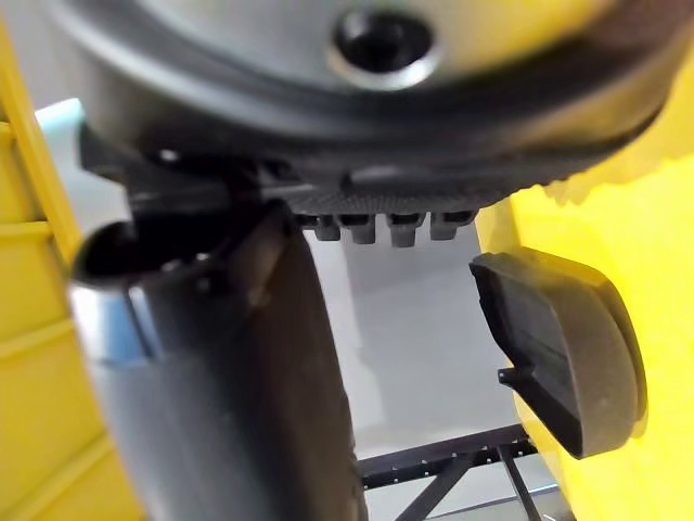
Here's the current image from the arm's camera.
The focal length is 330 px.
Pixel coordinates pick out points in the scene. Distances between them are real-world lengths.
Euclidean the spot at pixel (297, 179)–the spot at pixel (624, 126) - 6 cm
depth diff the spot at pixel (659, 286) - the spot at pixel (298, 304) - 11 cm
nearest pick (the spot at pixel (363, 199), the spot at pixel (577, 335)) - the spot at pixel (363, 199)
closer to camera (the spot at pixel (673, 381) vs the spot at pixel (297, 179)) - the spot at pixel (297, 179)
the spot at pixel (624, 126) camera distance - 6 cm
straight-line distance the spot at pixel (298, 304) to the spot at pixel (673, 381) - 23 cm
